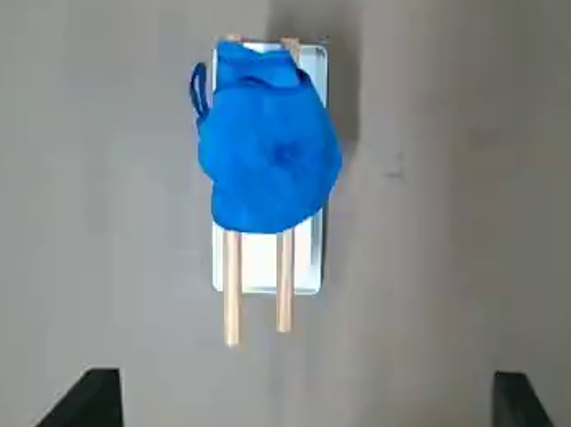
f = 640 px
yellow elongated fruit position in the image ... Yellow elongated fruit not visible.
rag pixel ... x=269, y=151
